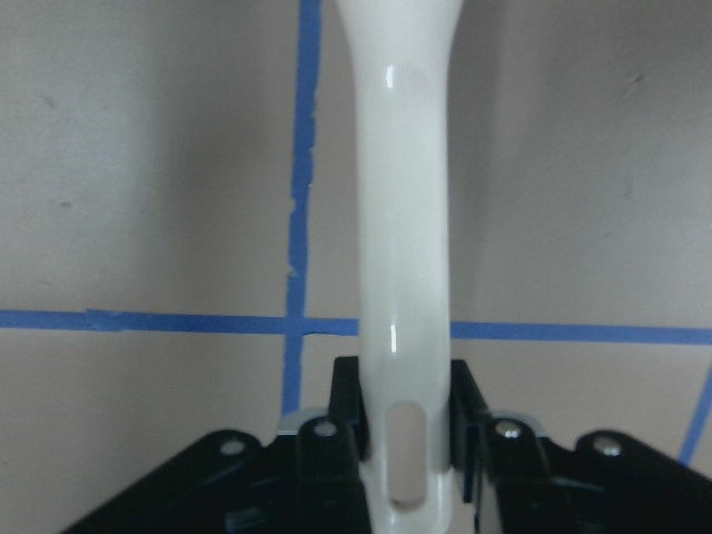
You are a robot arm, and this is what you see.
**Question:** Tell me how far into the scene point (27, 206) sits, measured from the camera. In millimeters, please. Tell me briefly.
**Answer:** 236mm, roughly.

**Question:** I need to know: is point (690, 165) over 100mm from the camera? Write 1 for yes and 0 for no.
**Answer:** 1

**Question:** Need depth of point (305, 148) from the camera. In millimeters, please. Tell me briefly.
**Answer:** Roughly 237mm from the viewpoint.

**Question:** Point (576, 348) and point (6, 67): which one is nearer to the camera? Tell me briefly.
**Answer:** The nearer one is point (6, 67).

**Question:** distance camera point (412, 475)
In millimeters, please. Tell me briefly.
**Answer:** Looks like 136mm.

**Question:** distance from camera to point (284, 26) in millimeters? Tell me briefly.
**Answer:** About 219mm.

**Question:** Distance, point (27, 206) to point (412, 475) in millimeters? Tell me briefly.
**Answer:** Looks like 211mm.

